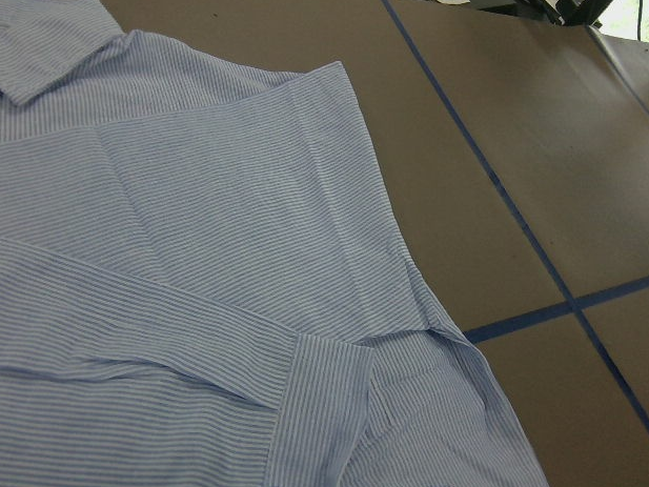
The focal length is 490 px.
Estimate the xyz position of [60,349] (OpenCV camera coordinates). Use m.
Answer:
(-0.123, 0.049, 0.225)

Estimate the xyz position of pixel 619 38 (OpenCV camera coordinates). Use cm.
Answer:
(49.2, -34.3, 82.1)

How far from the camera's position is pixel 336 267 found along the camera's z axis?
31.7 cm

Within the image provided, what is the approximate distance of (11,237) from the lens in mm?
246

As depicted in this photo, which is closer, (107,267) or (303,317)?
(107,267)

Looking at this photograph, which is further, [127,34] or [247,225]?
[127,34]

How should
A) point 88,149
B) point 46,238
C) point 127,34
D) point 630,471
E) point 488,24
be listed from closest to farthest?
1. point 46,238
2. point 88,149
3. point 630,471
4. point 127,34
5. point 488,24

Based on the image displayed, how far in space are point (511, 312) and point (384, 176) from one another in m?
0.141

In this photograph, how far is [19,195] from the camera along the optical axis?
0.260m

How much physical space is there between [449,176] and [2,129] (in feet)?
1.073

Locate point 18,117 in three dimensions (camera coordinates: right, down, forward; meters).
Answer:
(-0.180, -0.074, 0.286)

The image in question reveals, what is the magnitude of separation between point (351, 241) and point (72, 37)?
232mm

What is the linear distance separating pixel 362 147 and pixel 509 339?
174mm

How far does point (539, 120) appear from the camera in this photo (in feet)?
1.791

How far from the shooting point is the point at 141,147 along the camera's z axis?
30.9 cm

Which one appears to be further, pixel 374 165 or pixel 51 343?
pixel 374 165

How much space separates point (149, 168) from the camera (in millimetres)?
303

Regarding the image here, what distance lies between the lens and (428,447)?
0.273 m

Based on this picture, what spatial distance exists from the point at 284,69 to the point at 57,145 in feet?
0.654

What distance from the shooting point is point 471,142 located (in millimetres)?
468

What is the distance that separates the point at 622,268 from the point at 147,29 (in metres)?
0.456

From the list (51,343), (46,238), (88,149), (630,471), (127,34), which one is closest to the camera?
(51,343)

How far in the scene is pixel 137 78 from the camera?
0.343 meters
